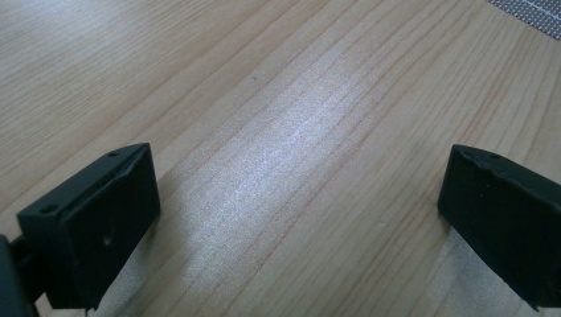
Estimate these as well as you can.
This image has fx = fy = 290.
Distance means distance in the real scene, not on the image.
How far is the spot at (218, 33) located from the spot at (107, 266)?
101 mm.

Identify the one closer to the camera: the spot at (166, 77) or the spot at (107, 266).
The spot at (107, 266).

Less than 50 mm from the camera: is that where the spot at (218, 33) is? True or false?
False.

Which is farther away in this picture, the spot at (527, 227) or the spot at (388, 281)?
The spot at (388, 281).

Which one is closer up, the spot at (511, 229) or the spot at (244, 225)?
The spot at (511, 229).

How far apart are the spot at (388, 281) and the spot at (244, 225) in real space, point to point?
49 mm.

